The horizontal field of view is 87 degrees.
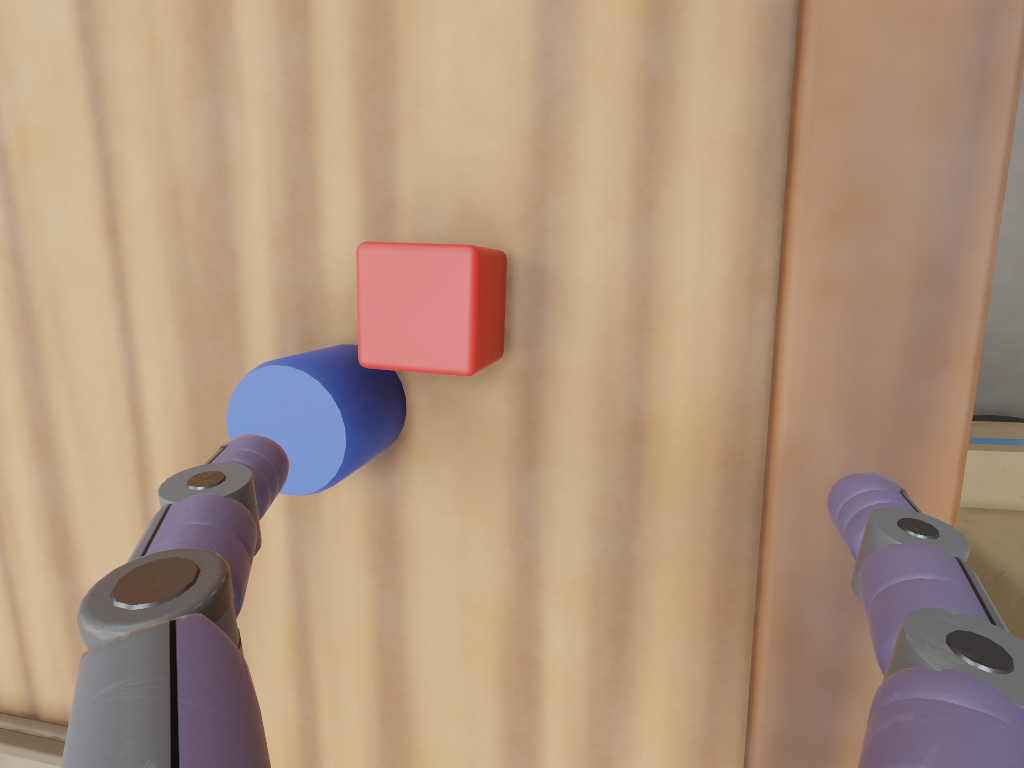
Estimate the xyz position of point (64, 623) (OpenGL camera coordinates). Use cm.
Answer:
(-29.4, -15.8, -35.6)

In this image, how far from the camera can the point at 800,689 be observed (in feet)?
0.777

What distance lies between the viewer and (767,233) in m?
0.219

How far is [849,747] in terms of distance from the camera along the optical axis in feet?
0.777

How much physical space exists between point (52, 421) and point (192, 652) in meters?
0.348

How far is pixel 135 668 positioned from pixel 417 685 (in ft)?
0.889

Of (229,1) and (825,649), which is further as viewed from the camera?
(229,1)

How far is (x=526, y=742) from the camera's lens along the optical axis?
0.959ft

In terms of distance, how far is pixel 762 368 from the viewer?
0.230 m

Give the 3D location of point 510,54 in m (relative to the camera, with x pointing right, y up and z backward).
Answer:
(-0.001, 0.139, -0.228)

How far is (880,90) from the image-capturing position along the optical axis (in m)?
0.189

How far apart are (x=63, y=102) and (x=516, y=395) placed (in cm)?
28.1

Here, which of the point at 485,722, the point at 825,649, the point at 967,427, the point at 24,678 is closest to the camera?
the point at 967,427

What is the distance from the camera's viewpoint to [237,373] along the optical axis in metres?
0.289

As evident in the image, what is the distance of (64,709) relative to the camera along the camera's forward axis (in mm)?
373

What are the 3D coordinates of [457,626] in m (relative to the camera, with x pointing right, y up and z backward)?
(-0.029, -0.129, -0.288)

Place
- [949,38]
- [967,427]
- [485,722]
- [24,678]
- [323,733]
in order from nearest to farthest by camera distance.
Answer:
[949,38], [967,427], [485,722], [323,733], [24,678]

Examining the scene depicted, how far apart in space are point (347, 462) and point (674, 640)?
0.177 m

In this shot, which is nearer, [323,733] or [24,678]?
[323,733]

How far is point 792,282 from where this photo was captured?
0.681 feet

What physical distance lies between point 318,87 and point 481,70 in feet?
0.256

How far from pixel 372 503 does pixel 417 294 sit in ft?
0.431

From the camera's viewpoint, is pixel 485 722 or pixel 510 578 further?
pixel 485 722
